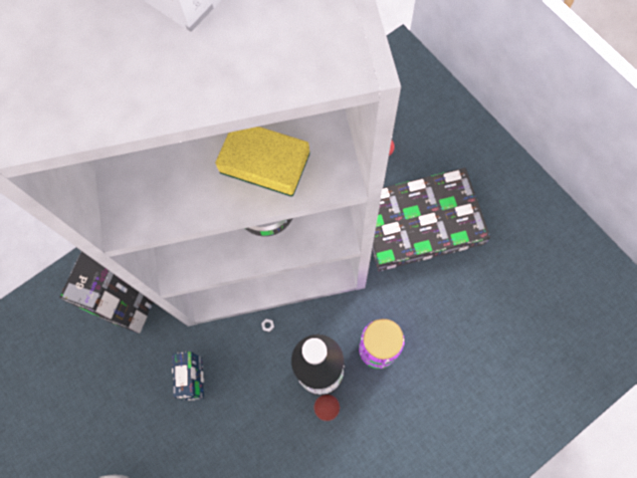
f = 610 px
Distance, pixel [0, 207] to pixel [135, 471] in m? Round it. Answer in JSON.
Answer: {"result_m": 1.35}
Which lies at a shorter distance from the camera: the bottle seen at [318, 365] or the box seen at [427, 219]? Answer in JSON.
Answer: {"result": "bottle"}
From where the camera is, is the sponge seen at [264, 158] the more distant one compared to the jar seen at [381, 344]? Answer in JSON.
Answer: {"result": false}
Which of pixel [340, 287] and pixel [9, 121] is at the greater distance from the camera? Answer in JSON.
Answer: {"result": "pixel [340, 287]"}
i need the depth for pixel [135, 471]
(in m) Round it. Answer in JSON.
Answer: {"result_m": 1.02}
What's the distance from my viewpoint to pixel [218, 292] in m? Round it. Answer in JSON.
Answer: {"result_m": 1.09}
